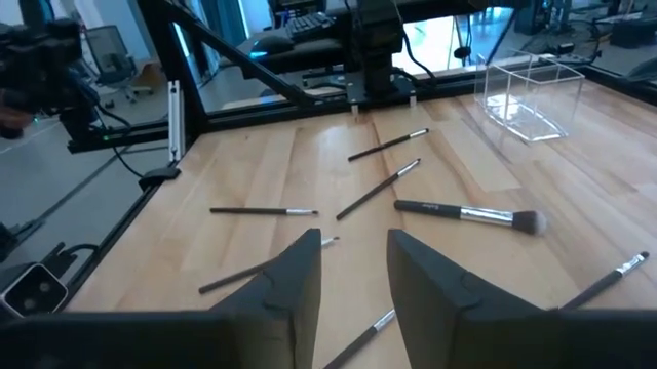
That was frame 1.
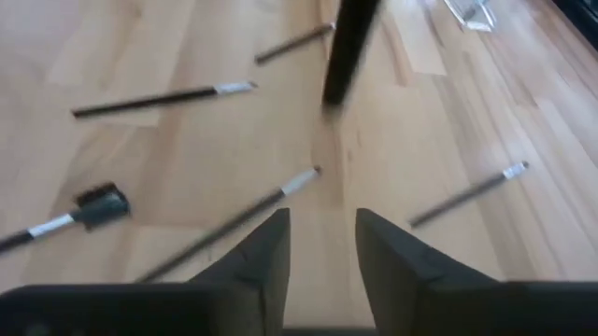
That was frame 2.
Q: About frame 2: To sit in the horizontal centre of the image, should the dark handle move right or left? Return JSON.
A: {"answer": "right"}
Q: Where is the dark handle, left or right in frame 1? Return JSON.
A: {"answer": "right"}
